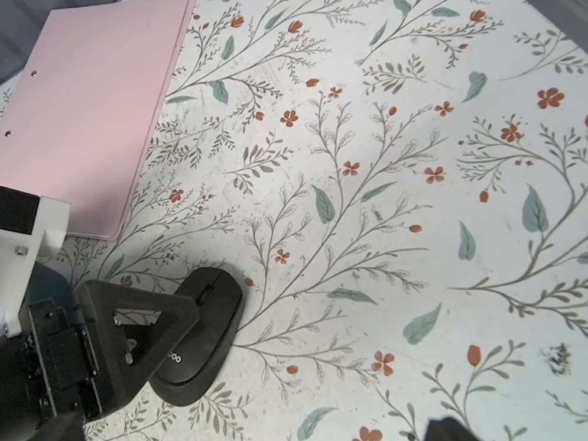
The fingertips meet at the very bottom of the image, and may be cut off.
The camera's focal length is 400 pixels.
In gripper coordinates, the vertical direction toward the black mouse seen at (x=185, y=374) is down.
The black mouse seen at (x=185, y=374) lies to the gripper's left.
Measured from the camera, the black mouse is 0.282 m away.
